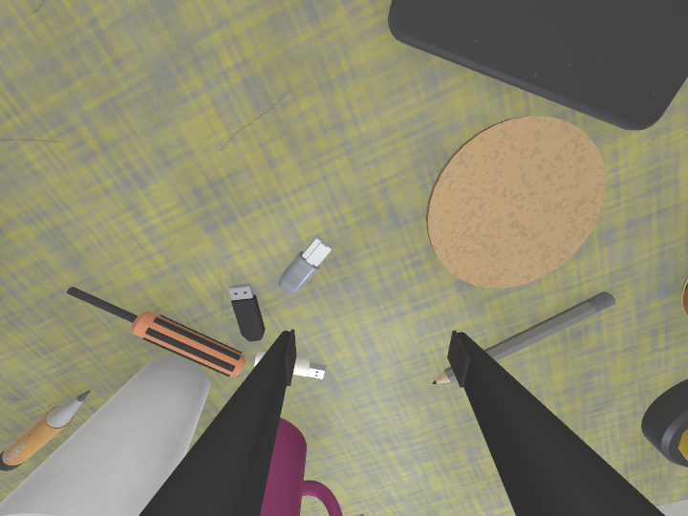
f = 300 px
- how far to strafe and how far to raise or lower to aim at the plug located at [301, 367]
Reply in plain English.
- 1.8 inches to the left and 2.6 inches down to line up with the plug located at [301, 367].
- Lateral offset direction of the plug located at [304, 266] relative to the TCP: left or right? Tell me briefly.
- Left.
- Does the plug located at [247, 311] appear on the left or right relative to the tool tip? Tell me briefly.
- Left, no doubt.
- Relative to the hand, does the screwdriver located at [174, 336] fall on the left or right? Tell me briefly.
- My answer: left.
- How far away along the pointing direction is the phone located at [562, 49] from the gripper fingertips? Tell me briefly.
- The phone located at [562, 49]: 2.3 inches.
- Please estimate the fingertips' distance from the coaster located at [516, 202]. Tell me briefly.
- It measures 4.7 inches.
